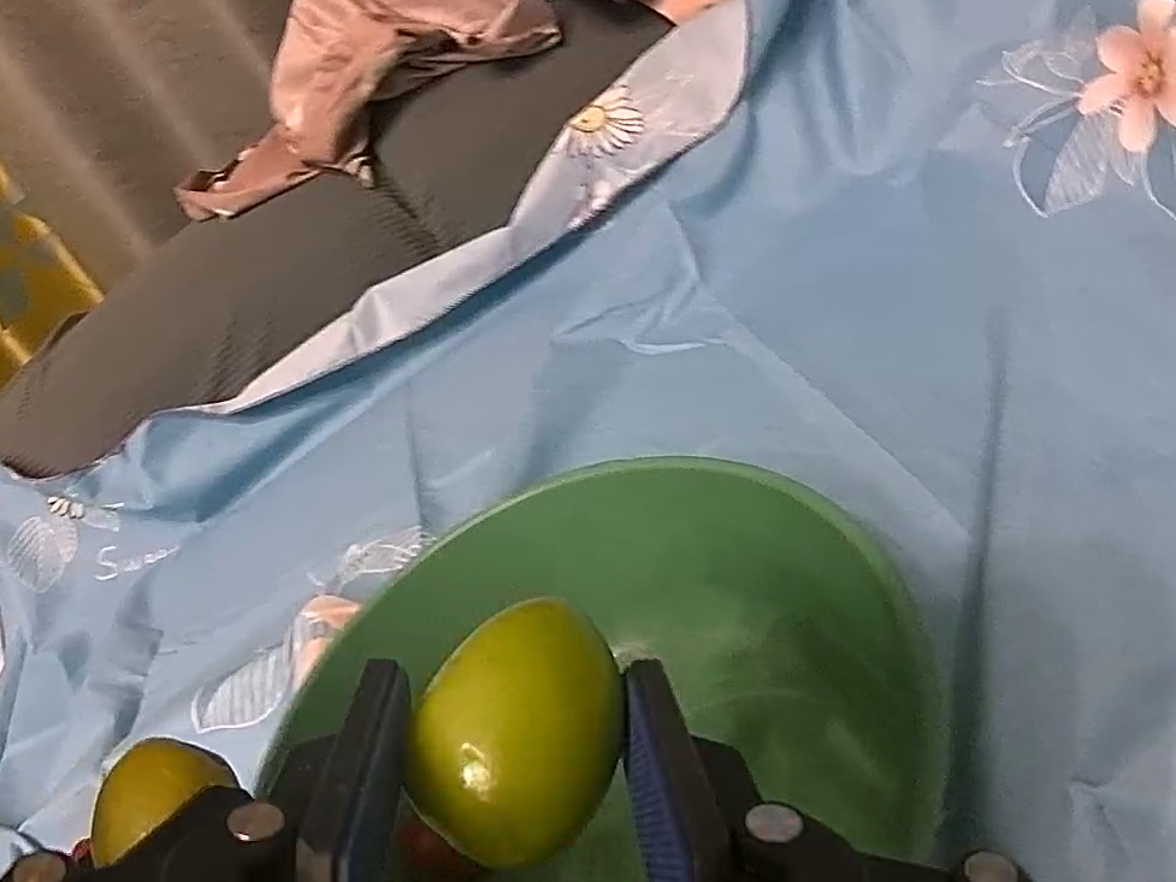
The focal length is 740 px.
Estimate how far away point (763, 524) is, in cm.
20.9
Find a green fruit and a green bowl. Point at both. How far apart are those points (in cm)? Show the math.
Green fruit: at (520, 722), depth ≈ 10.2 cm
Green bowl: at (781, 625), depth ≈ 22.8 cm
Offset across the image ≈ 8.5 cm
Depth offset = 22.8 - 10.2 = 12.6 cm
Straight-line distance = √(offset across the image² + depth offset²) = √(8.5² + 12.6²) = 15.2 cm
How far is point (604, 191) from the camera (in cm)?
51.1
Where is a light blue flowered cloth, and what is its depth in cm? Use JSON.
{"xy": [1002, 261], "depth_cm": 32.3}
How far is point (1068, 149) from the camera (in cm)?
32.6
